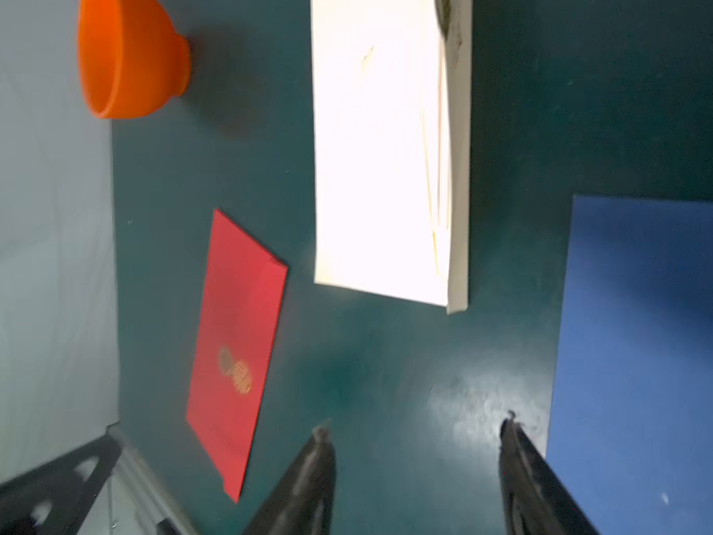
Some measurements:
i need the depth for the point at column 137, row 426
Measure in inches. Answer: 20.2
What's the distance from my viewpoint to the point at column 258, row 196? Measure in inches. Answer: 11.0
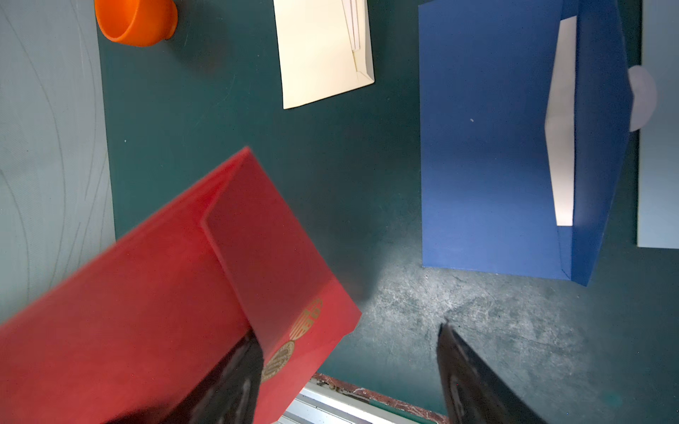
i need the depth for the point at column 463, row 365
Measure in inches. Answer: 3.1
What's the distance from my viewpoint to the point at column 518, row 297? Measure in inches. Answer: 7.6
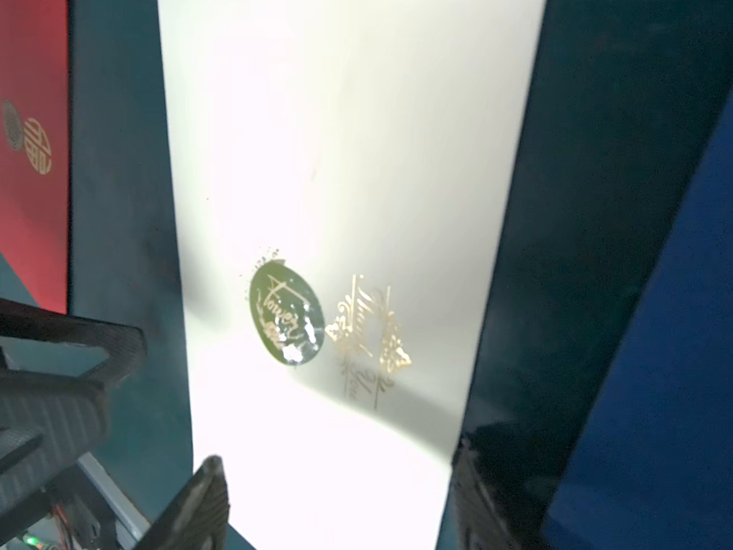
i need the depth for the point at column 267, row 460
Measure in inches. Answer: 5.6
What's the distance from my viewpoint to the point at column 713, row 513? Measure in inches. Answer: 2.9
